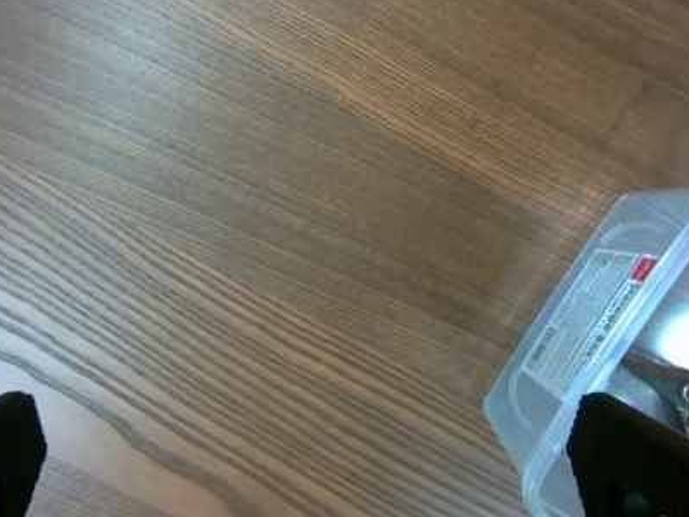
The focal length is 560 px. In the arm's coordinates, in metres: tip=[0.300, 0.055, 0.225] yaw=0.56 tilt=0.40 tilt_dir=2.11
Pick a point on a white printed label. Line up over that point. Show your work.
White printed label: at (608, 282)
Going straight down, the gripper lands at: (305, 254)
Offset right in the image ≈ 0.152 m
Offset up in the image ≈ -0.006 m
Image right, in the arm's axes = (cos(yaw), sin(yaw)) = (cos(0.56), sin(0.56)) = (0.847, 0.531)
Image up, in the arm's axes = (-sin(yaw), cos(yaw)) = (-0.531, 0.847)
Move = offset right · image right + offset up · image up = 0.152 · (0.847, 0.531) + (-0.006) · (-0.531, 0.847) = (0.132, 0.076) m
Target = tip + move = (0.300, 0.055) + (0.132, 0.076) = (0.432, 0.131) m
Distance to move = √(0.132² + 0.076²) = 0.152 m
Already lined up (within 0.02 m)? 0.152 ≥ 0.02, so no
